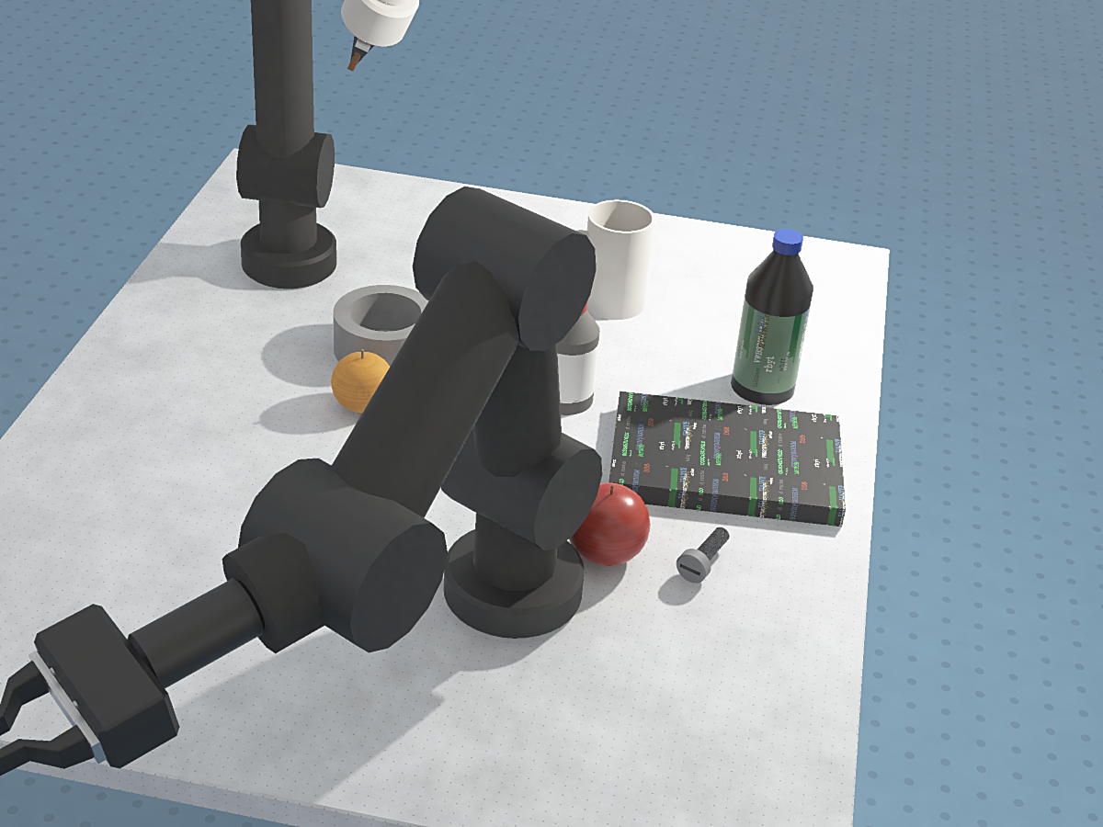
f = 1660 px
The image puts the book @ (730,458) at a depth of 5.3 feet.
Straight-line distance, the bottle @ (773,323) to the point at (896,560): 3.3 feet.
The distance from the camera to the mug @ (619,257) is 5.9 feet.
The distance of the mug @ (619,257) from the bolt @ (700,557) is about 1.5 feet.
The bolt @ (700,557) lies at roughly 4.9 feet from the camera.
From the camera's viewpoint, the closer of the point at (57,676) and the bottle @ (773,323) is the point at (57,676).
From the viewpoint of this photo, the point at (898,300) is 10.6 feet away.
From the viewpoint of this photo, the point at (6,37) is 12.9 feet away.
